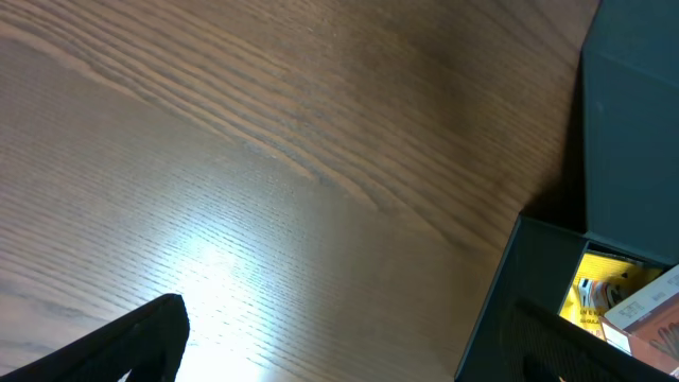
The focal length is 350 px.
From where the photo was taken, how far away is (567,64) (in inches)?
12.39

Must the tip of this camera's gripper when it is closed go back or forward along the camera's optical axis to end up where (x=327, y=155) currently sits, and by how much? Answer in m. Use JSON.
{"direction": "forward", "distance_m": 0.207}

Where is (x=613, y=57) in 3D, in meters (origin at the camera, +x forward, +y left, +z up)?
(0.319, -0.254, 0.125)

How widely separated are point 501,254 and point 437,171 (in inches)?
4.16

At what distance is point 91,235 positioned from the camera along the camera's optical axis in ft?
0.951

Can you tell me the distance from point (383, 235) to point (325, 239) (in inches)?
2.12

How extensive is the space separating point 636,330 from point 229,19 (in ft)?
1.267

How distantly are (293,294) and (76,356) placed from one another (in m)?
0.264

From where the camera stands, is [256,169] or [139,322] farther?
[256,169]

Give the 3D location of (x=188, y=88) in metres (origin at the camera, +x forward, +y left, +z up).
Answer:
(0.282, 0.127, 0.085)

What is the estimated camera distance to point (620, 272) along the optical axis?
0.274m

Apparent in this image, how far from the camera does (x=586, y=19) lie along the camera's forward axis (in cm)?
31.1

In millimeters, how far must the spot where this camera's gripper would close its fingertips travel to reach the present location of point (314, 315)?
242

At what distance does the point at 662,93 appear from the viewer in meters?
0.320

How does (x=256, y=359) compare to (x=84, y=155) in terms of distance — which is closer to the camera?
(x=84, y=155)

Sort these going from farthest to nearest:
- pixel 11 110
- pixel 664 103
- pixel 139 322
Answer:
pixel 664 103 > pixel 11 110 > pixel 139 322

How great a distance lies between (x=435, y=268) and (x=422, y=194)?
7.3 cm

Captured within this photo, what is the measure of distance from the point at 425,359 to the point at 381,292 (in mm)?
86

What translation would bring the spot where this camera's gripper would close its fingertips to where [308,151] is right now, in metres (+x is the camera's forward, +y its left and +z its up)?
(0.205, 0.029, 0.069)

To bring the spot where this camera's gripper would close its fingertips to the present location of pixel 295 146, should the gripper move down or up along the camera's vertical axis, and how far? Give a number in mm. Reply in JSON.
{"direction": "up", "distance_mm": 72}

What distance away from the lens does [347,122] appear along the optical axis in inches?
11.82

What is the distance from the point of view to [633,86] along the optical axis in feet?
1.026

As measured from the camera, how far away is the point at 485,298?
0.338 meters

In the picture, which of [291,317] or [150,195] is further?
[291,317]

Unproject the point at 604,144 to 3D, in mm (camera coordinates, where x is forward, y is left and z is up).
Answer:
(278, -214, 38)

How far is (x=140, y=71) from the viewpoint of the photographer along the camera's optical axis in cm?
27.6

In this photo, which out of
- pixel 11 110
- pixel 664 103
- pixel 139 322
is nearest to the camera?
pixel 139 322
